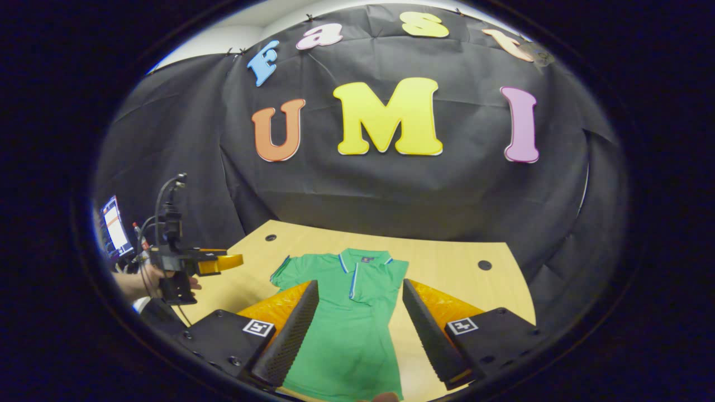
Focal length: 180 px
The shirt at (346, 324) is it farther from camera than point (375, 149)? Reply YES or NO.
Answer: NO
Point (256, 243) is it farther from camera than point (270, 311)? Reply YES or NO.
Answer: YES
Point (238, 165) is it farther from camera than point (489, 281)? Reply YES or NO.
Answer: YES
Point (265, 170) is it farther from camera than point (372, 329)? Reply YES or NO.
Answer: YES
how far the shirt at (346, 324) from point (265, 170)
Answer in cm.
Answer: 76.9 centimeters
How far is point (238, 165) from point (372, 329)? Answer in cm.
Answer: 97.4 centimeters
